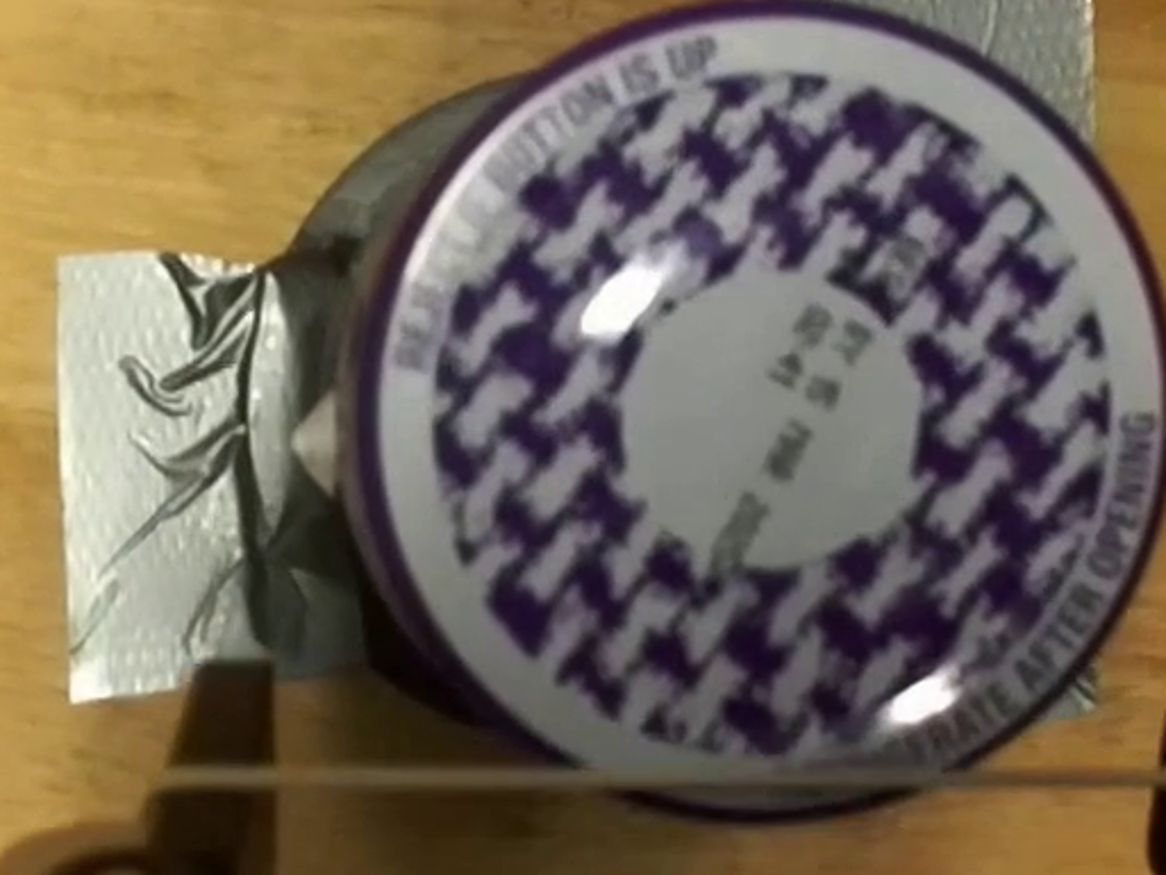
Depth to the purple lid, please. roughly 5.3in
Can the hand, opened 2in, get around the purple lid? (Y/N) N
